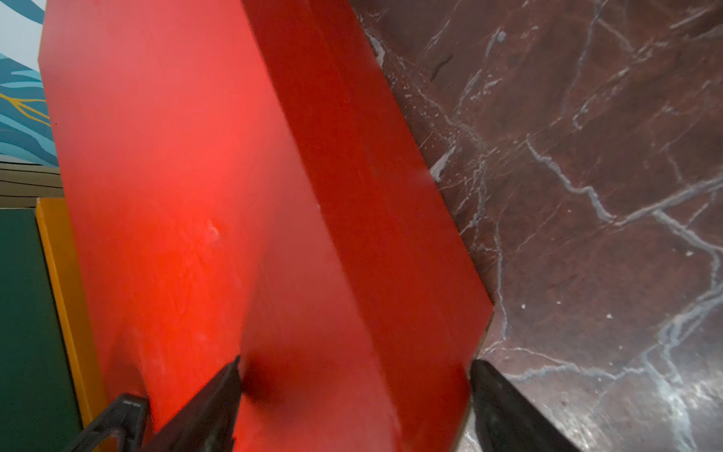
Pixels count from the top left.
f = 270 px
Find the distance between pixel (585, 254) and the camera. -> 5.4 in
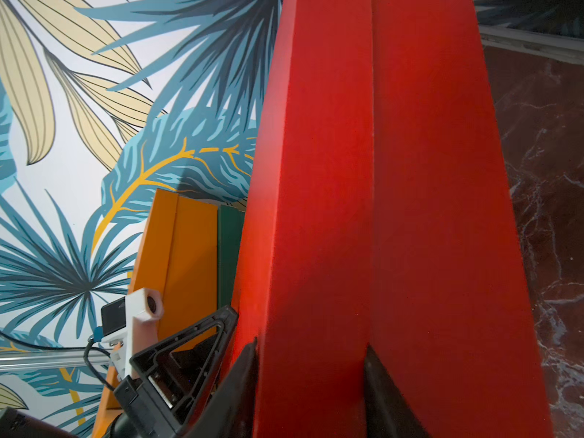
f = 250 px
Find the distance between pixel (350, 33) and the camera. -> 4.0 in
